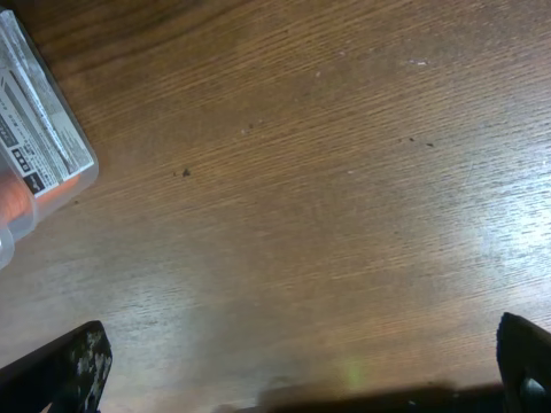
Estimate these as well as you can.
the container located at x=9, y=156 left or right of hand: left
the container ahead of fingertips along the gripper's axis: 10.0 centimeters
the container up/down from approach axis (gripper frame): up: 1.8 centimeters
